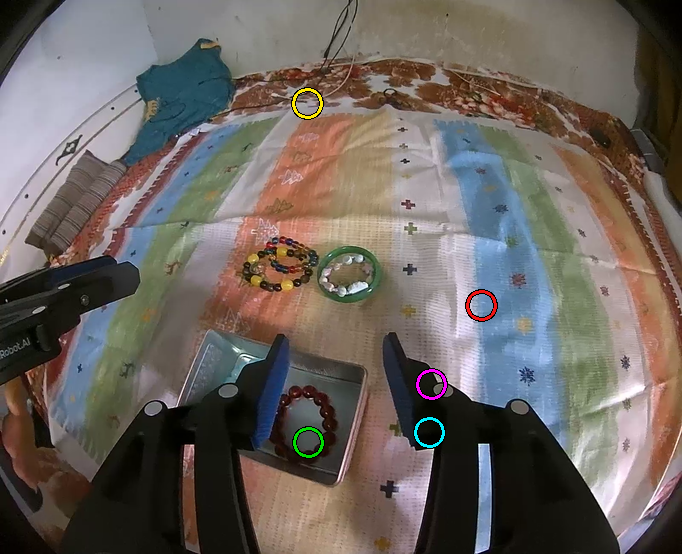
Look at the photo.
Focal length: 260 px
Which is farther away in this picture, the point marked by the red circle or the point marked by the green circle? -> point marked by the red circle
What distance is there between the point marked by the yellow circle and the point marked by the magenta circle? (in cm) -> 74.9
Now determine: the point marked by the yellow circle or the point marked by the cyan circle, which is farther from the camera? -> point marked by the yellow circle
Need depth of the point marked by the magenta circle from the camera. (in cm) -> 8.0
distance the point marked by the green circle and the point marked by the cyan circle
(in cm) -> 18.2
